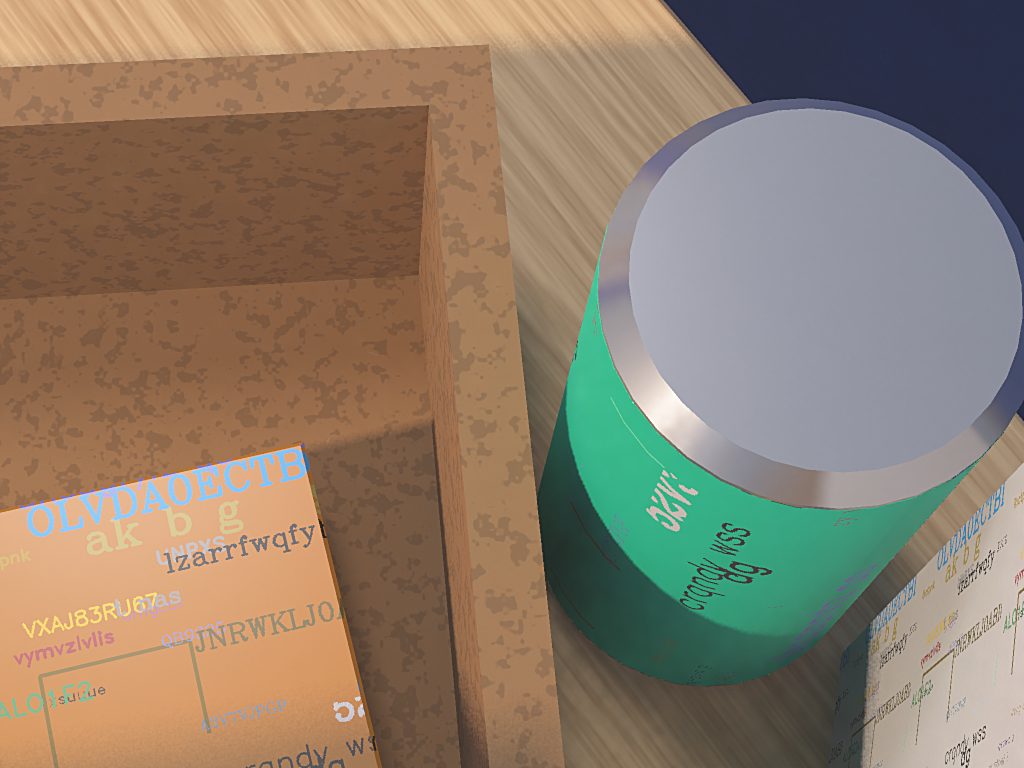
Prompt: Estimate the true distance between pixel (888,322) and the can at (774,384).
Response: 2.0 cm

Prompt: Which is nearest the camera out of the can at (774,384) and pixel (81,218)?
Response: the can at (774,384)

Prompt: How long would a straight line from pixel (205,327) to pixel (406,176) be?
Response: 6.2 cm

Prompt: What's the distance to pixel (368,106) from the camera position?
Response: 34.4 cm

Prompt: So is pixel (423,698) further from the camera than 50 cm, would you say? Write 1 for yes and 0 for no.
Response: 0

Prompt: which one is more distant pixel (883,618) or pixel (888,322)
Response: pixel (883,618)

